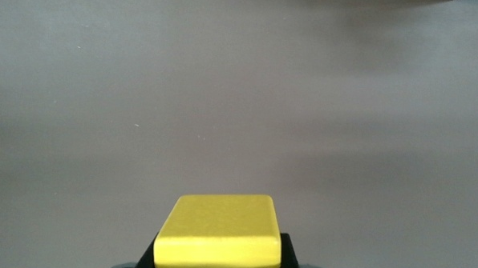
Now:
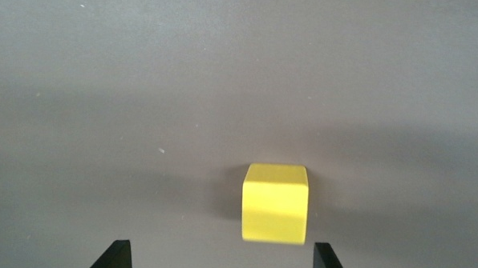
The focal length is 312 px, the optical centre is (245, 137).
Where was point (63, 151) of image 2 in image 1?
[76, 135]
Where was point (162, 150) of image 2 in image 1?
[137, 125]
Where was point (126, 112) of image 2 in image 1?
[113, 106]
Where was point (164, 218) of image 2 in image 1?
[143, 165]
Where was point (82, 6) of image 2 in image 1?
[79, 48]
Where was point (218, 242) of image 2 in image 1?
[177, 174]
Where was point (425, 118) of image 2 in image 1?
[274, 88]
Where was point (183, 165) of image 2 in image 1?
[151, 132]
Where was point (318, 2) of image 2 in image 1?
[211, 36]
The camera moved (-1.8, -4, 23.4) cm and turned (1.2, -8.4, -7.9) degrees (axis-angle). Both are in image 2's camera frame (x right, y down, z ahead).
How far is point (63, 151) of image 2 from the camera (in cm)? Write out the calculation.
In image 1: (76, 135)
Lens distortion: small
Without the rotation = (76, 135) rotated by (-1.2, 8.4, 7.9) degrees = (132, 123)
Shift in x = 132 − 63 = 69 px
Pixels from centre = 132 − 245 = -113 px
Depth = (focal length × move right − pixels from centre × move ahead) ÷ shift = (312 × (-1.8) − (-113) × 23.4) ÷ 69 = (-561.6 − (-2644.2)) ÷ 69 = 2082.6 ÷ 69 = 30.2 cm
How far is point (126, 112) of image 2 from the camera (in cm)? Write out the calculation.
In image 1: (113, 106)
Lens distortion: small
Without the rotation = (113, 106) rotated by (-1.2, 8.4, 7.9) degrees = (169, 100)
Shift in x = 169 − 126 = 43 px
Pixels from centre = 169 − 245 = -76 px
Depth = (focal length × move right − pixels from centre × move ahead) ÷ shift = (312 × (-1.8) − (-76) × 23.4) ÷ 43 = (-561.6 − (-1778.4)) ÷ 43 = 1216.8 ÷ 43 = 28.3 cm
